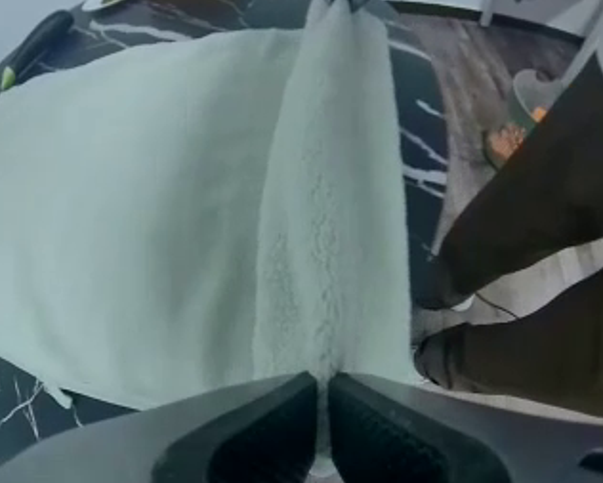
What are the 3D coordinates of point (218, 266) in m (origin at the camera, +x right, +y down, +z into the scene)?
(-0.045, 0.014, 0.153)

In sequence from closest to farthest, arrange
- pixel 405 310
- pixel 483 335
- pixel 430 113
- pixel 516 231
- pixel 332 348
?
pixel 332 348 < pixel 405 310 < pixel 430 113 < pixel 516 231 < pixel 483 335

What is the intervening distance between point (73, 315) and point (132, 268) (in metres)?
0.052

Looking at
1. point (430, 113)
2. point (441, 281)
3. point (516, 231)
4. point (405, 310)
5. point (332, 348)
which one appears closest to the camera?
point (332, 348)

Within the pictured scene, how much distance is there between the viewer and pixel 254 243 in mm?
157

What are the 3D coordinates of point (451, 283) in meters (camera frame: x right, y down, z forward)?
(0.346, 0.098, 0.615)

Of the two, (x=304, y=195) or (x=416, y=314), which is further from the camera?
(x=416, y=314)

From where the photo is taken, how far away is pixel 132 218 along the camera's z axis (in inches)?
6.76

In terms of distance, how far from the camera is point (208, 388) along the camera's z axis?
0.424 ft

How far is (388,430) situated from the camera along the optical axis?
7.0 cm

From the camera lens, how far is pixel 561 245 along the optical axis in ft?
0.868

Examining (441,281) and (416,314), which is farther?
(416,314)

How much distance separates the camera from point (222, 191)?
0.172m

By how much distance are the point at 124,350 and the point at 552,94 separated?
1.368m

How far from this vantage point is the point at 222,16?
270 mm

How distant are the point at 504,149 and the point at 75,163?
1.200 m

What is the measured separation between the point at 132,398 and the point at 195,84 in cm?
22.8

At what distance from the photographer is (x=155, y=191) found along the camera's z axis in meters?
0.177

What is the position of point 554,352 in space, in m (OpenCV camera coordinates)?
(0.250, 0.112, 0.218)

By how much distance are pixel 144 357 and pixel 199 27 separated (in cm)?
32.3

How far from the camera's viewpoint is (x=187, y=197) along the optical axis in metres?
0.173

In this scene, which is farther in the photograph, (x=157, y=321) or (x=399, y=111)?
(x=399, y=111)

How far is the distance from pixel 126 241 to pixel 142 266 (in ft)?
0.074
